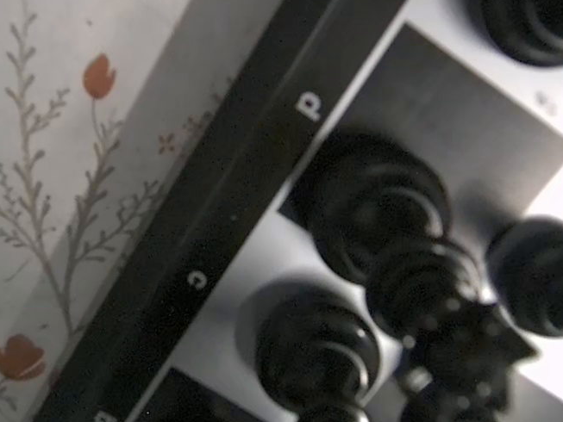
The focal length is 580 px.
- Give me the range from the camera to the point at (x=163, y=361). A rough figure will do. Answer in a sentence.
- Measured from the camera, the point at (x=163, y=361) is 99 millimetres away.
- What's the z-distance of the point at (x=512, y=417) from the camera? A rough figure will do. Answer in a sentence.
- The distance from the camera to the point at (x=512, y=417) is 107 millimetres.
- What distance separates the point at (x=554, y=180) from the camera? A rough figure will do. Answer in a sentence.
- In this image, the depth of the point at (x=554, y=180) is roughly 93 millimetres.
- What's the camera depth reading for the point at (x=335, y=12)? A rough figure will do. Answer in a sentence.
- The distance from the camera to the point at (x=335, y=12) is 82 millimetres.
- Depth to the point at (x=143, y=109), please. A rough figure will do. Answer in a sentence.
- The picture puts the point at (x=143, y=109) at a depth of 101 millimetres.
